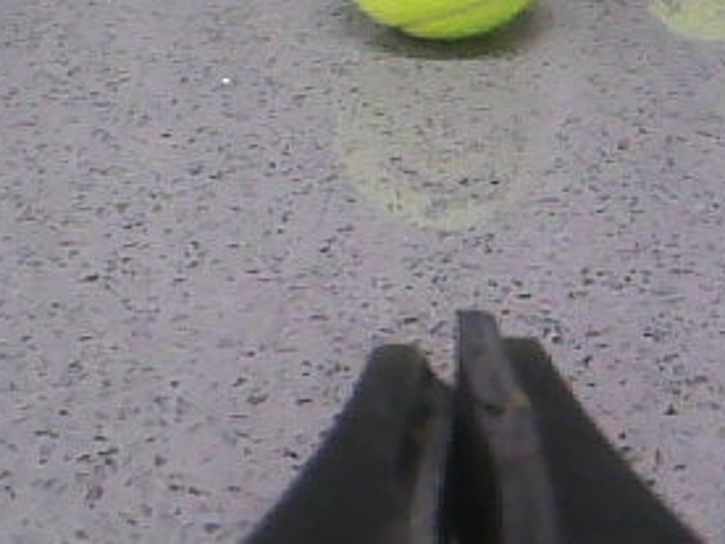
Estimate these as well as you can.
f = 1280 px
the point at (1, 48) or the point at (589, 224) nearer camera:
the point at (589, 224)
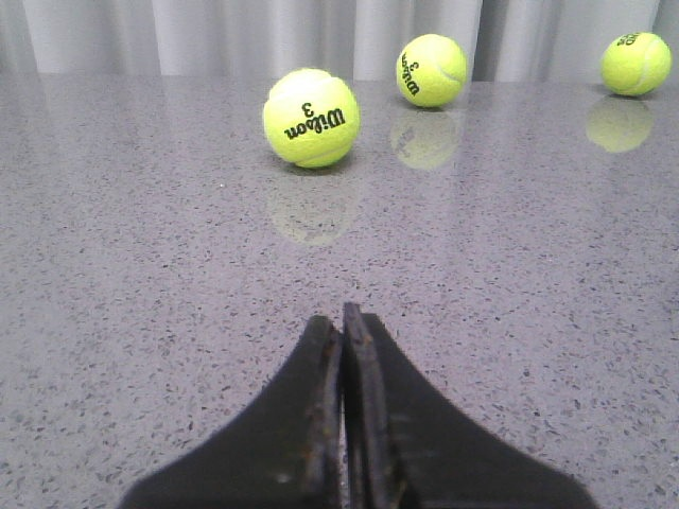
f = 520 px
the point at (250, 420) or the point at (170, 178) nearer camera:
the point at (250, 420)
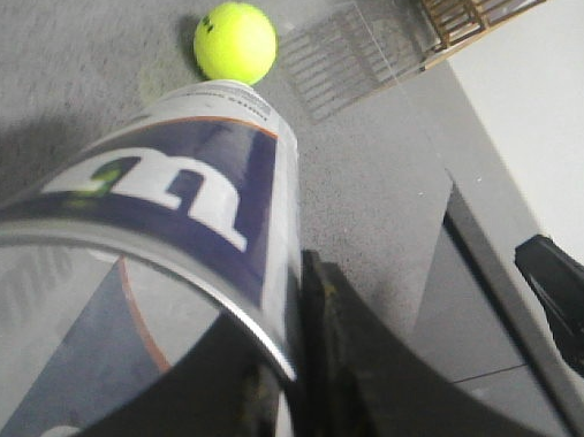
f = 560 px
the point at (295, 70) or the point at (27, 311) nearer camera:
the point at (27, 311)
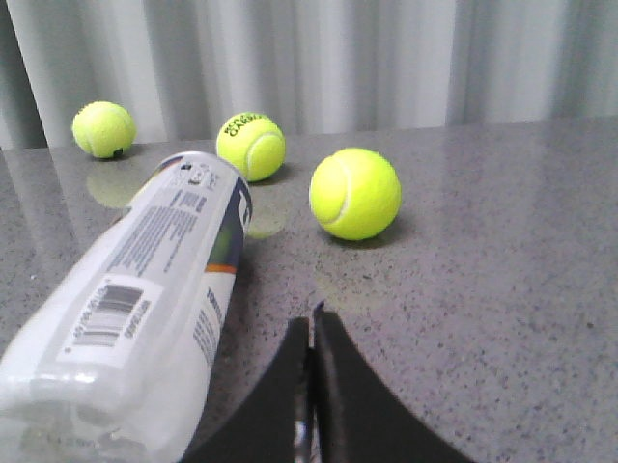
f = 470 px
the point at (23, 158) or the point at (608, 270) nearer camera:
the point at (608, 270)
